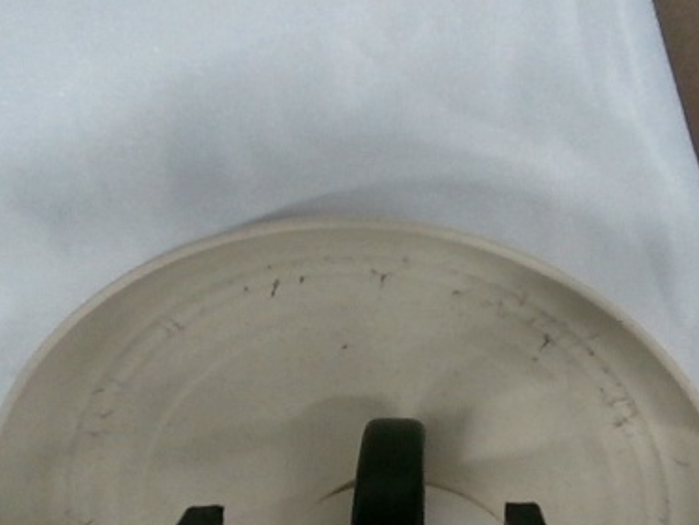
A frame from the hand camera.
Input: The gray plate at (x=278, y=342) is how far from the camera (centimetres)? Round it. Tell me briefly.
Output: Close to 22 centimetres.
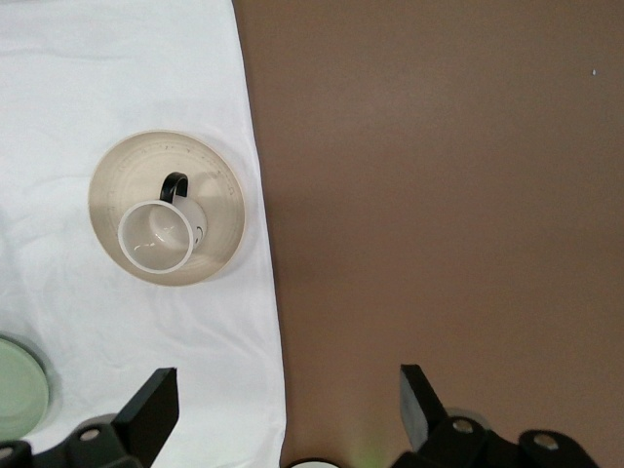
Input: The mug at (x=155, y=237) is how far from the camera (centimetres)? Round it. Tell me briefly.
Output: Close to 56 centimetres.
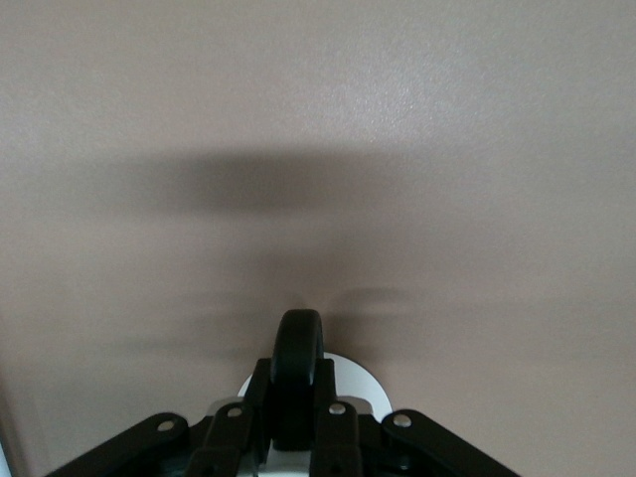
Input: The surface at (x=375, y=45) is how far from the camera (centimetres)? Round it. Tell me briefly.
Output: Close to 17 centimetres.
